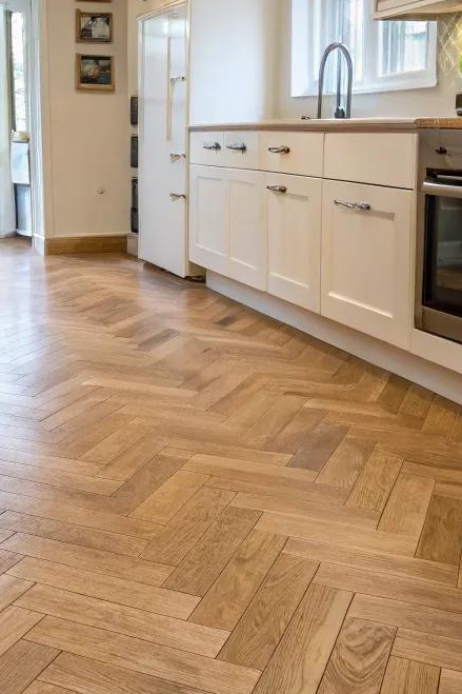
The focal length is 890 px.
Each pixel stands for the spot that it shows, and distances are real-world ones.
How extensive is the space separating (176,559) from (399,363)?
1607 millimetres

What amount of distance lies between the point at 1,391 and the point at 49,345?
635mm

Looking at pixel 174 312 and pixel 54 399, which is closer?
pixel 54 399

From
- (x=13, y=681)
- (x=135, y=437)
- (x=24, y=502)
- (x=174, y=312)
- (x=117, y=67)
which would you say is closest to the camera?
(x=13, y=681)

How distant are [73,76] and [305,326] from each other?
3.38 meters

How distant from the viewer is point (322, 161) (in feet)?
11.1

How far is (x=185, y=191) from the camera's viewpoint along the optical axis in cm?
501

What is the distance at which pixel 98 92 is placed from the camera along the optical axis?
20.8ft

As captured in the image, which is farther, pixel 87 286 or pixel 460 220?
pixel 87 286

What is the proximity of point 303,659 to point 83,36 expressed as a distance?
563cm

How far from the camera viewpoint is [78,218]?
643cm

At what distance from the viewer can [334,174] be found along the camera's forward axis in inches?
130

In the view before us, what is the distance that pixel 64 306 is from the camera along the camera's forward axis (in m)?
4.29

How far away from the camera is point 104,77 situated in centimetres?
631

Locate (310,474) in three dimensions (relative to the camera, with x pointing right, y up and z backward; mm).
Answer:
(195, -309, -2217)

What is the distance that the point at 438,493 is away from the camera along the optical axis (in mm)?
2122

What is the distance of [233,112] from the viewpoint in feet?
16.2

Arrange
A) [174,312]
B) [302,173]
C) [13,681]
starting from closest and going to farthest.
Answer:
1. [13,681]
2. [302,173]
3. [174,312]

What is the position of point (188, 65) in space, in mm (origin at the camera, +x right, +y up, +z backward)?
(-234, 1564, -4804)

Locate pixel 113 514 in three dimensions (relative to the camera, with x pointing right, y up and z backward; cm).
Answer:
(-26, -36, -194)

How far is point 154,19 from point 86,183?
1.44 meters

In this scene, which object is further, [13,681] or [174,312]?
[174,312]

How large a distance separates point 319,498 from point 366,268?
4.14 ft
